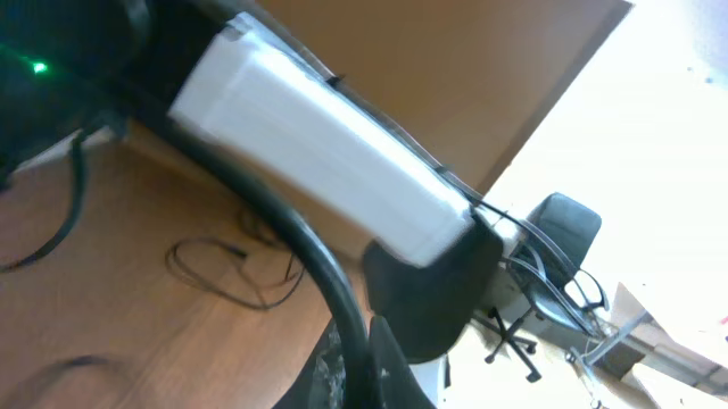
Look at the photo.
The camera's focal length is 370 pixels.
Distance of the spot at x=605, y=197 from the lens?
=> 8.2 ft
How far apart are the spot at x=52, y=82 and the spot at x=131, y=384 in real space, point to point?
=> 1.5 ft
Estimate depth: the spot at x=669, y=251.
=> 8.5 ft
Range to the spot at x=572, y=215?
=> 8.2 ft
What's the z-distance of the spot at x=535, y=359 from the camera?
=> 9.0 ft
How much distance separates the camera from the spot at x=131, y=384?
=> 1.6 ft
